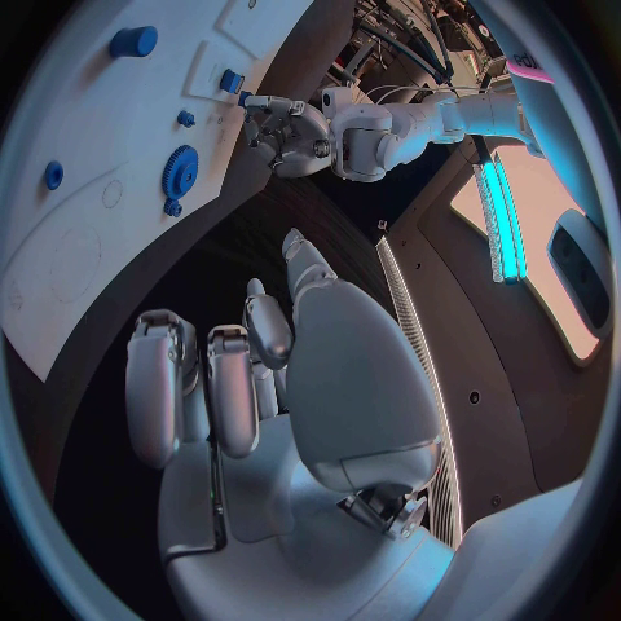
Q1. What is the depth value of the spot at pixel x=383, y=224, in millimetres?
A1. 2583 millimetres.

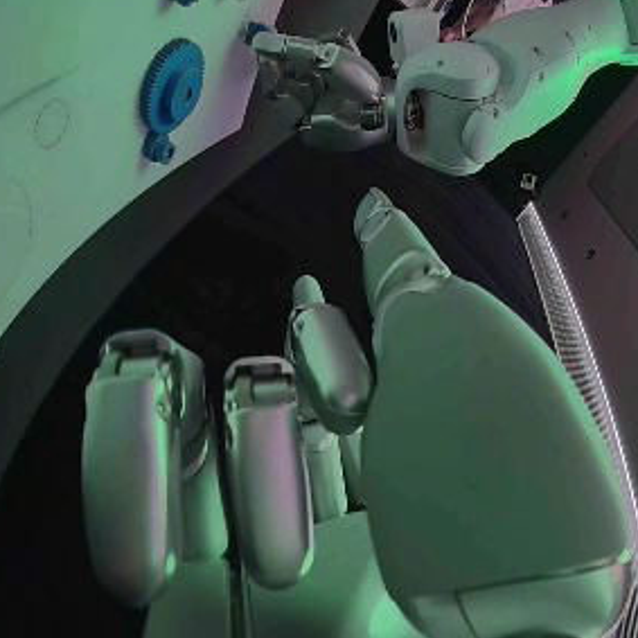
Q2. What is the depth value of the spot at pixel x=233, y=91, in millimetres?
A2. 299 millimetres.

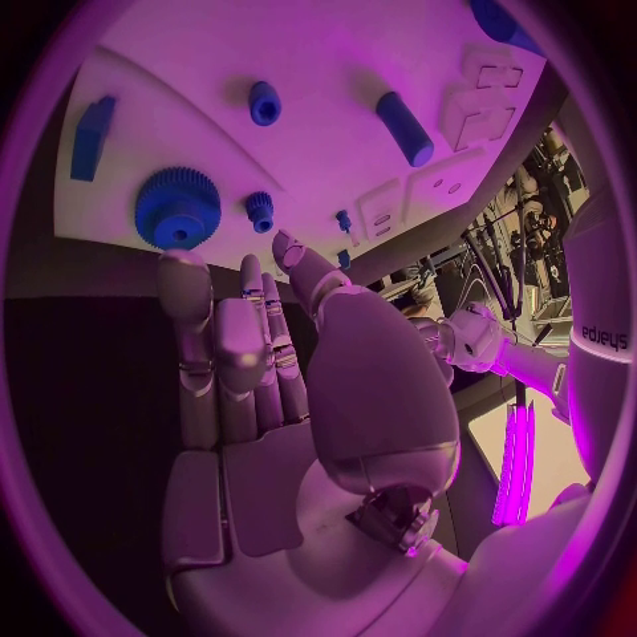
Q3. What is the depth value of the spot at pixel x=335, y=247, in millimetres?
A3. 265 millimetres.

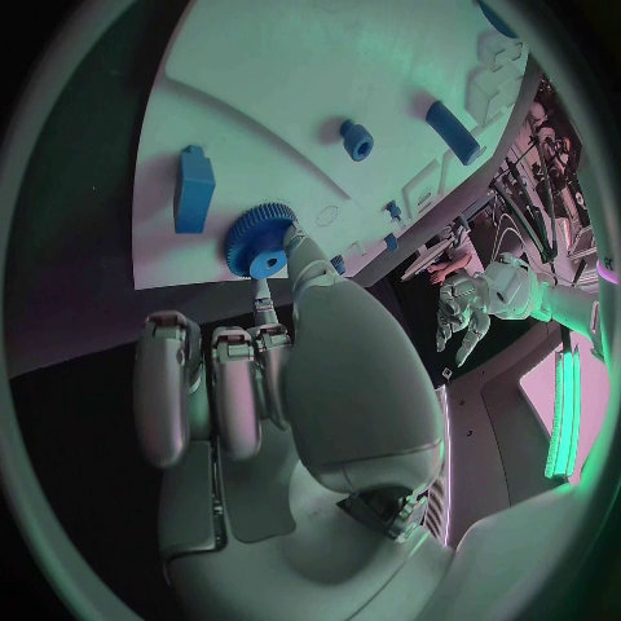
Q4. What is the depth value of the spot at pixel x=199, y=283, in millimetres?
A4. 140 millimetres.

